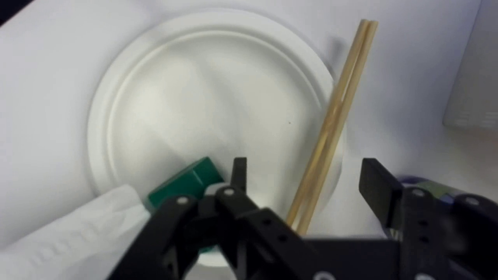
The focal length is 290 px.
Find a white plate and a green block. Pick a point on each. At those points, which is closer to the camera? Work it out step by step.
White plate: pixel (214, 23), depth ≈ 18.2 cm
Green block: pixel (186, 182), depth ≈ 15.7 cm
Comparison: 15.7 < 18.2
Closer: green block
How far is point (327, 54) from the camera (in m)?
0.198
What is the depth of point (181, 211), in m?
0.106
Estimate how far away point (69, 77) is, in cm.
17.3
